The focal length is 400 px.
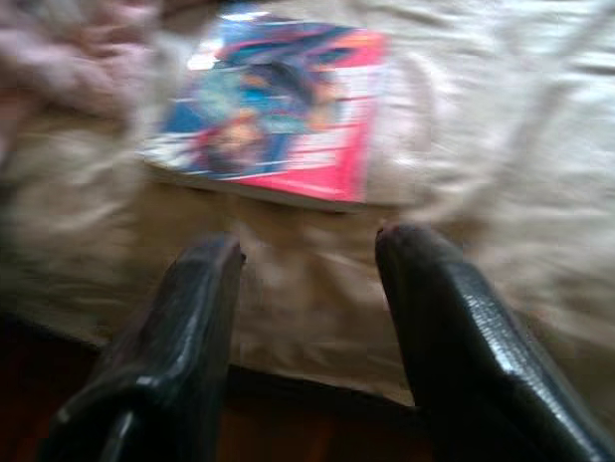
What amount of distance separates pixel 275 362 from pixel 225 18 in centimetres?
30.8

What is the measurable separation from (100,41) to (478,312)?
0.328 m

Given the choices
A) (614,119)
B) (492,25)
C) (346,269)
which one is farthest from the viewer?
(492,25)

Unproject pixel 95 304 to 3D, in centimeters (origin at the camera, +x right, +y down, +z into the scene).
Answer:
(-19.5, 6.7, 36.3)

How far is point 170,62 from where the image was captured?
12.61 inches

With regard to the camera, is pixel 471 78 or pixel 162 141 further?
pixel 471 78

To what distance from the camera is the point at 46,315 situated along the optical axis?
0.405 m

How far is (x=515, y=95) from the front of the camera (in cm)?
33.4

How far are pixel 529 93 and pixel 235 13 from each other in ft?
0.867

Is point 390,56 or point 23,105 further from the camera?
point 390,56

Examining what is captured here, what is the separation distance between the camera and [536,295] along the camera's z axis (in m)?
0.268

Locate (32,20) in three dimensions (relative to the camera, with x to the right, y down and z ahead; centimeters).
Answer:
(-18.9, -14.5, 26.9)

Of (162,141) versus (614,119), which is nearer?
(162,141)

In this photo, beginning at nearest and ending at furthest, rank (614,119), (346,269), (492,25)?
(346,269) < (614,119) < (492,25)

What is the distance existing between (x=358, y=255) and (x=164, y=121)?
16.9 cm

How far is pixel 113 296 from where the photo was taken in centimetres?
34.0

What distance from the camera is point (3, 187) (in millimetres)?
278

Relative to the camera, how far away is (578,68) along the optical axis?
0.359 metres

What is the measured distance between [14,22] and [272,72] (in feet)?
0.580

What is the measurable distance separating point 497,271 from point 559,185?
0.086 meters

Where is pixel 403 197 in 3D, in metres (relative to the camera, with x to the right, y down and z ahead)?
(0.065, -0.023, 0.269)

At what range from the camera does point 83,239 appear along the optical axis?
28.3 cm

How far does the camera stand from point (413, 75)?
1.105ft
